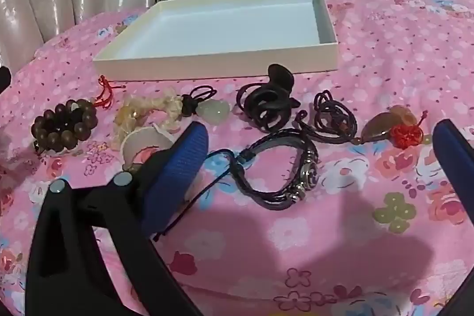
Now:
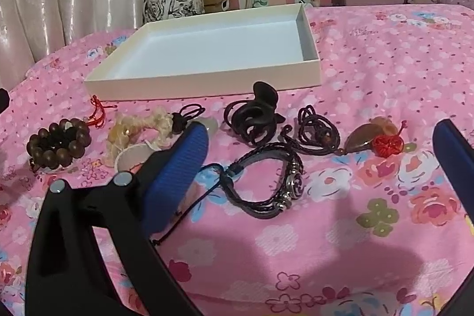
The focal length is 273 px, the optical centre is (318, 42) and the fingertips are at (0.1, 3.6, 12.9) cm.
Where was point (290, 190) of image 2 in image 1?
[304, 180]
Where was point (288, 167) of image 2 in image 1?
[303, 156]
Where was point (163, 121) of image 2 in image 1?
[172, 104]
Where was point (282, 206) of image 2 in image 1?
[295, 197]
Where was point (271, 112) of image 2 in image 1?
[286, 96]
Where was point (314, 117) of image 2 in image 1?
[330, 103]
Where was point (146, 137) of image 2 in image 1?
[154, 119]
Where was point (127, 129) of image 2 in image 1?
[135, 111]
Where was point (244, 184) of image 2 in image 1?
[255, 172]
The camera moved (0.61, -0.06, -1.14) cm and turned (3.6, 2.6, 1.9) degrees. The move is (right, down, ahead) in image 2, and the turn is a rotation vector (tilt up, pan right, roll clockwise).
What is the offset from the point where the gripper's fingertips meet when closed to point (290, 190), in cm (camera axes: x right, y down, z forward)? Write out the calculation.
In image 1: (304, 180)
Lens distortion: too large to triangulate
Depth by eye ≈ 17.0 cm
Right of the camera ≈ -2.0 cm
Down from the camera ≈ 10.3 cm
From the fingertips = (right, down, depth) − fingertips = (-2.0, 10.3, 17.0) − (0.1, 3.6, 12.9) = (-2.1, 6.7, 4.1) cm
Between the fingers? no
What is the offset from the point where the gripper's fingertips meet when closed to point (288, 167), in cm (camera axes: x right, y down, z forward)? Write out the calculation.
In image 1: (303, 156)
Lens distortion: too large to triangulate
Depth by eye ≈ 18.9 cm
Right of the camera ≈ -2.2 cm
Down from the camera ≈ 9.4 cm
From the fingertips = (right, down, depth) − fingertips = (-2.2, 9.4, 18.9) − (0.1, 3.6, 12.9) = (-2.3, 5.8, 6.0) cm
Between the fingers? no
